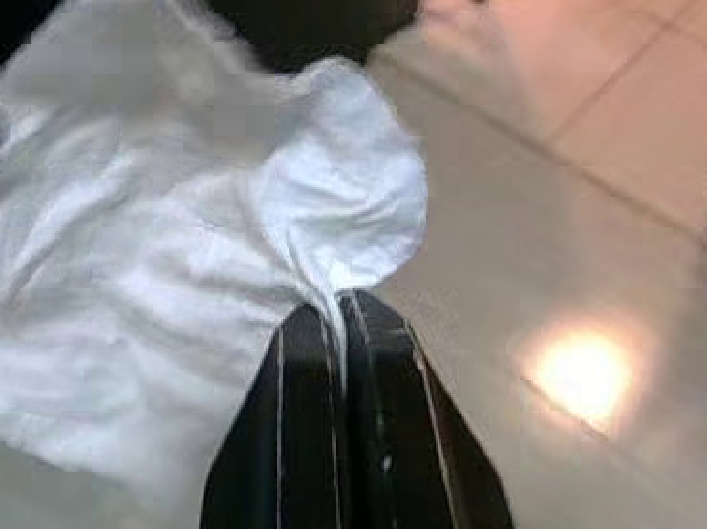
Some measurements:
Of pixel x=425, y=440 and pixel x=184, y=126, nearest the camera position is pixel x=425, y=440.
The image puts the crumpled white tissue at x=151, y=216 at a depth of 4.9 in.
The depth at pixel x=117, y=327 is 4.7 in.
The distance between the camera and pixel x=285, y=237 comes out to 4.7 in.
The camera is separated from pixel x=113, y=184 by 5.1 in.
The distance from the camera to pixel x=300, y=407 is 3.2 in.
